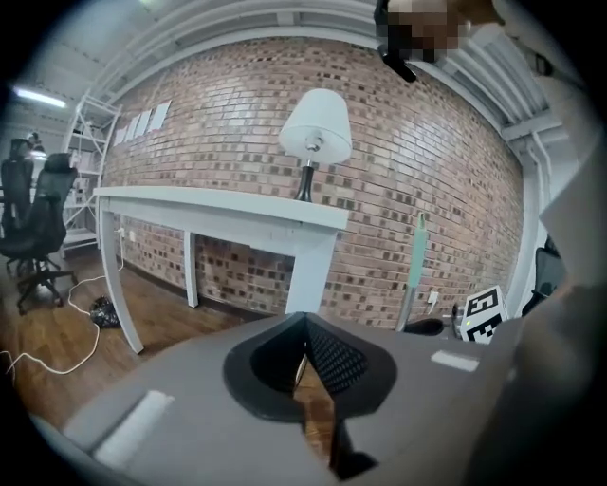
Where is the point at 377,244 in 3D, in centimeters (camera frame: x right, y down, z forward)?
(45.1, 0.7, 79.1)

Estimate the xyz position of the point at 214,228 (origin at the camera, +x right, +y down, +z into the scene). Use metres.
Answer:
(-0.136, -0.023, 0.202)

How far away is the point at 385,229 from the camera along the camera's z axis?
0.776m

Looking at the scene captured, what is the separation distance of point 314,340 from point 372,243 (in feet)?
2.660

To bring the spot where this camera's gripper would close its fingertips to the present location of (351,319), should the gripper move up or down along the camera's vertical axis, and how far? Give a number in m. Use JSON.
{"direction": "down", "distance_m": 0.462}

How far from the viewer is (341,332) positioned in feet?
0.244

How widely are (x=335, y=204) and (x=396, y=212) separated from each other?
387mm

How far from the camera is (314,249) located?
19.4 centimetres

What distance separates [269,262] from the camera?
32.51 inches

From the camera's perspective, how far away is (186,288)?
34.73 inches

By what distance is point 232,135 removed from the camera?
2.343 ft

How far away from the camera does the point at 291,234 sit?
0.194 metres

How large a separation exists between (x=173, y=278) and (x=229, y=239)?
3.812 feet

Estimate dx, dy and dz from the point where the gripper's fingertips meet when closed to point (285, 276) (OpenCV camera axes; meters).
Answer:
(-0.111, 0.148, 0.727)

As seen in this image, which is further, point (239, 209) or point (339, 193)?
point (339, 193)

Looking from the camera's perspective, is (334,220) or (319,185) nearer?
(334,220)

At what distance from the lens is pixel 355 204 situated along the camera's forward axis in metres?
0.761

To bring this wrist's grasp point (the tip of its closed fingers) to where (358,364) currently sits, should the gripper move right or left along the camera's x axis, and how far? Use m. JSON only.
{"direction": "right", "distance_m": 0.018}

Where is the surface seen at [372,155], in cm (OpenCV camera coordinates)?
(41.1, -51.7, 71.1)

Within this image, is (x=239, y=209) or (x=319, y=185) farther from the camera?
(x=319, y=185)

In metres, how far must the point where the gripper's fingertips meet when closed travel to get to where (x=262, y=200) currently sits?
0.128

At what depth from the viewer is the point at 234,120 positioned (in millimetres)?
695

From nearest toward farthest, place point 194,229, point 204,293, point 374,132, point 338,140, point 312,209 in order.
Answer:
point 312,209, point 194,229, point 338,140, point 374,132, point 204,293

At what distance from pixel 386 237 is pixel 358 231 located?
0.184 metres

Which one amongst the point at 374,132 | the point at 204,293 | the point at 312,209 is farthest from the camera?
the point at 204,293

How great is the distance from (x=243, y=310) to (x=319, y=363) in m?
0.973

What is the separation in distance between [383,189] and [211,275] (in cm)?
122.0
